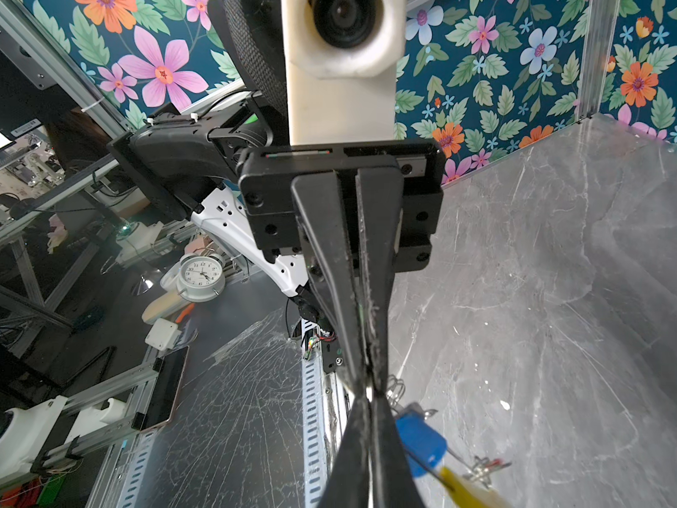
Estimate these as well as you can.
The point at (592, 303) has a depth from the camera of 406 millimetres.
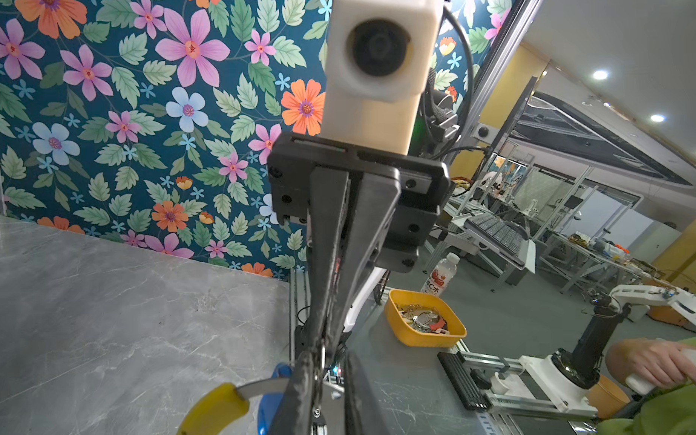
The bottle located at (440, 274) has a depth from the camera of 929 millimetres.
